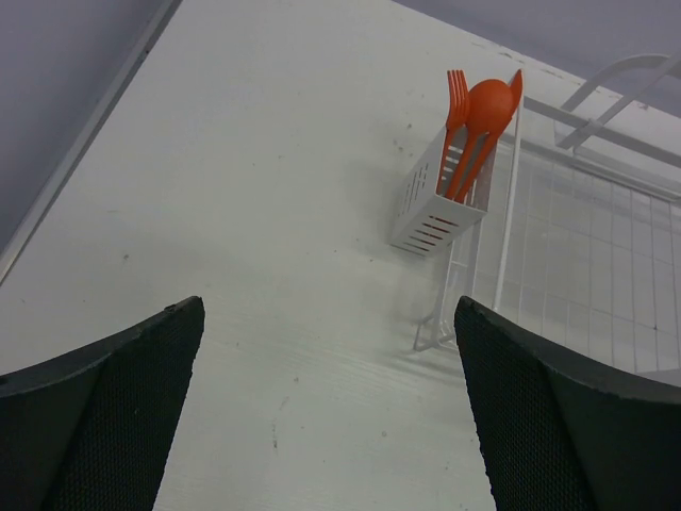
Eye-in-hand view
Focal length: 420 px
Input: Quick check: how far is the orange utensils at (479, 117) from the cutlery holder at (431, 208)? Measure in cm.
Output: 8.5 cm.
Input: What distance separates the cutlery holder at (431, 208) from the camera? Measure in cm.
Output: 35.2 cm.
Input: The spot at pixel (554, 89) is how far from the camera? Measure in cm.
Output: 58.5 cm.
